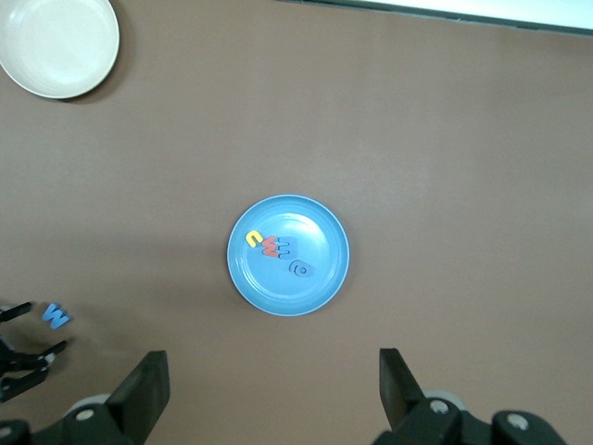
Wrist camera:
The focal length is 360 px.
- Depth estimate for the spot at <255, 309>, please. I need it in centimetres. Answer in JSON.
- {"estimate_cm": 60.5}
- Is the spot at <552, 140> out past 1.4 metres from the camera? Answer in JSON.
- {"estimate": false}
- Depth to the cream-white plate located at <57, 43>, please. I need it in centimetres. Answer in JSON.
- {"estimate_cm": 57.6}
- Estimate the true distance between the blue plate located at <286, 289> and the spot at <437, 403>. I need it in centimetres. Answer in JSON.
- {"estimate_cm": 50.2}
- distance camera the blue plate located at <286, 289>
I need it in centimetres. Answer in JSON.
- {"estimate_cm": 60.0}
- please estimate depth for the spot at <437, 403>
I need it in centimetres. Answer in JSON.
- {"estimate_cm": 10.5}
